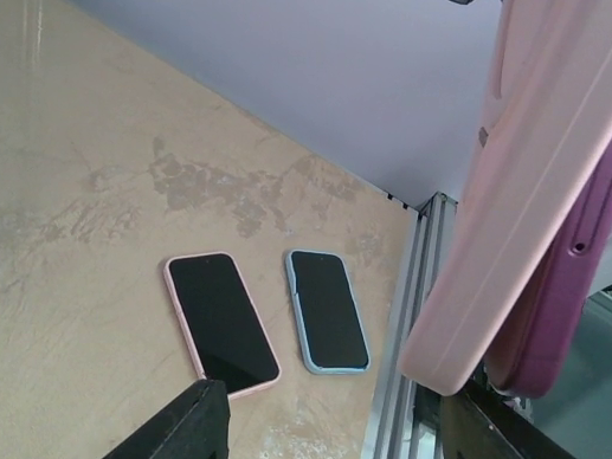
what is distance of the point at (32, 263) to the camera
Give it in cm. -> 41.3 cm.
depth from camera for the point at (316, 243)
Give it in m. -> 0.587 m.
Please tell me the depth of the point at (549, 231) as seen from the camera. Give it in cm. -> 6.4 cm.
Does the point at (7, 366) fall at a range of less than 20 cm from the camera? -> No.
